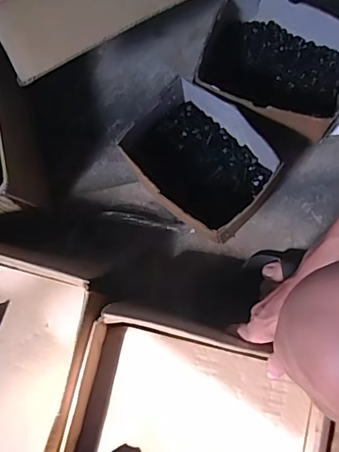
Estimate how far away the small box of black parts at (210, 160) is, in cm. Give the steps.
Edges: (150, 108), (257, 209)
Physical span ≈ 20.7 cm
Apparent span = sqrt((257 - 150)^2 + (209 - 108)^2) = 147 px
Focal length ≈ 480 px
Depth = focal length * physical span / apparent span = 480 * 20.7 / 147 = 67.6 cm
